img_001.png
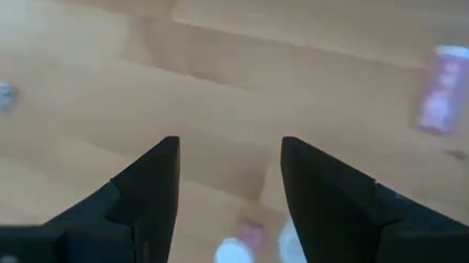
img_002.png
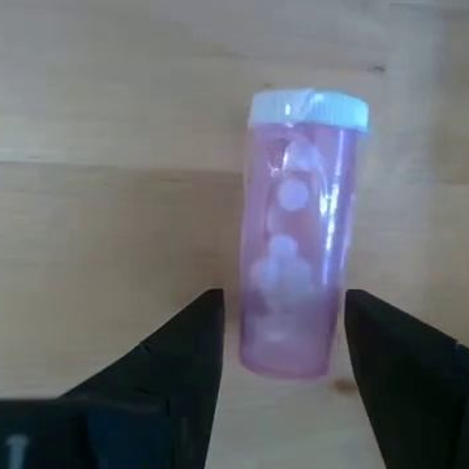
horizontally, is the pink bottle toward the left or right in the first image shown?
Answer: right
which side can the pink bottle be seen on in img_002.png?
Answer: right
